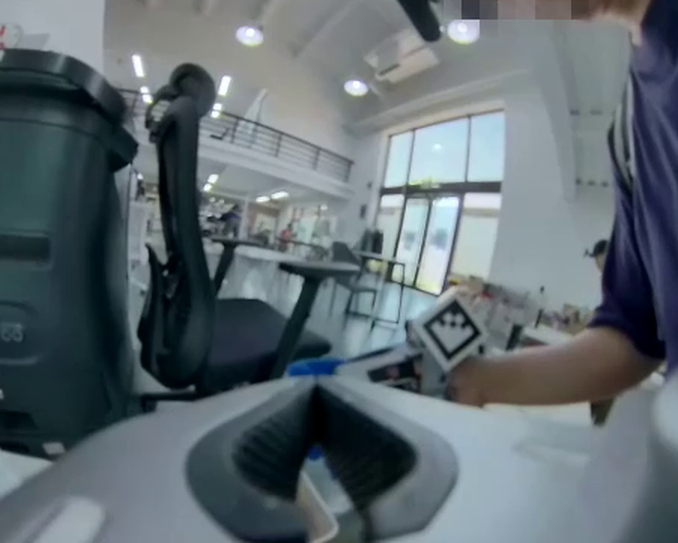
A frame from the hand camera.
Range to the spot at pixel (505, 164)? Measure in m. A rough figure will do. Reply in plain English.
It's roughly 3.4 m from the lens.
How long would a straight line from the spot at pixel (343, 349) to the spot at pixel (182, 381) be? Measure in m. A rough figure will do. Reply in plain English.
1.5 m or so.
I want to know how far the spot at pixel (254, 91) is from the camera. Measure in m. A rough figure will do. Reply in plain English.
Roughly 4.2 m from the viewpoint.
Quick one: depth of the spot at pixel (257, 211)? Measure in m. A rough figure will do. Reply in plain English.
About 5.3 m.
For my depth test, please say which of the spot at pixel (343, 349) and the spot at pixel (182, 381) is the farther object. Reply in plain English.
The spot at pixel (343, 349), by depth.
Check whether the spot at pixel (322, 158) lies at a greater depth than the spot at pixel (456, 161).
Yes.
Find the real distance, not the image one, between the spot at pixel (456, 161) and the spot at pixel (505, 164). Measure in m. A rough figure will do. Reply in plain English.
roughly 1.2 m
